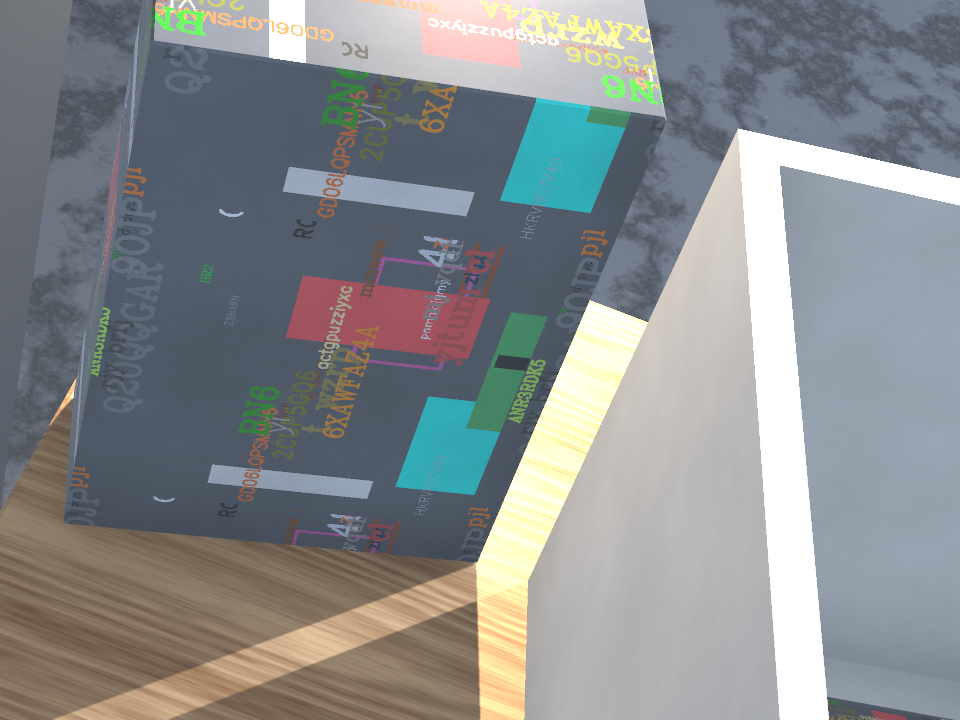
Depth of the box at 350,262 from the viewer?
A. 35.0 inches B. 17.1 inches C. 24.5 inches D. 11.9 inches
C. 24.5 inches
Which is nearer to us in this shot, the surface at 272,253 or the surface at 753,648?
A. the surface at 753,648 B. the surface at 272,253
A. the surface at 753,648
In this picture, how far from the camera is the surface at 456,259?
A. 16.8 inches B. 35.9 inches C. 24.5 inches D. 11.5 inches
C. 24.5 inches
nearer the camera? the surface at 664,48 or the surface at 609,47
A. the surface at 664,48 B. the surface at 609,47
B. the surface at 609,47
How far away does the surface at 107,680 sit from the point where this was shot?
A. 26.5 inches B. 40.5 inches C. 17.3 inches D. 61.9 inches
A. 26.5 inches
